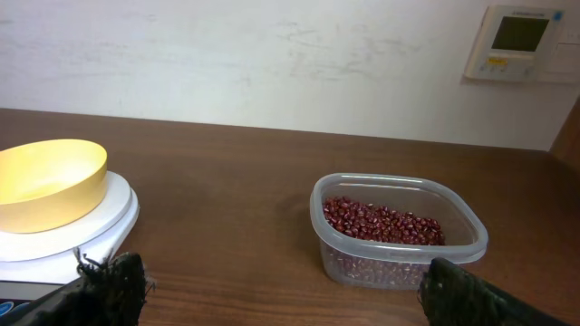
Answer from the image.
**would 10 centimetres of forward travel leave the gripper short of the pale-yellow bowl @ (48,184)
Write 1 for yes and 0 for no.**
1

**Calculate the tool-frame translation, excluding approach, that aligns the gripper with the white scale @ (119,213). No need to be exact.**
Left 18 centimetres, down 11 centimetres

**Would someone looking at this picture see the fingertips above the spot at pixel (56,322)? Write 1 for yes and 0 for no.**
1

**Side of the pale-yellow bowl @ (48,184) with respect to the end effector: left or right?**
Left

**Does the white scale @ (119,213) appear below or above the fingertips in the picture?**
Above

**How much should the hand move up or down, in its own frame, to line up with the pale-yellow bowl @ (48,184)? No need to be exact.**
Down 9 centimetres

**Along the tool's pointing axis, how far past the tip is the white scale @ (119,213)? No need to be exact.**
About 19 centimetres

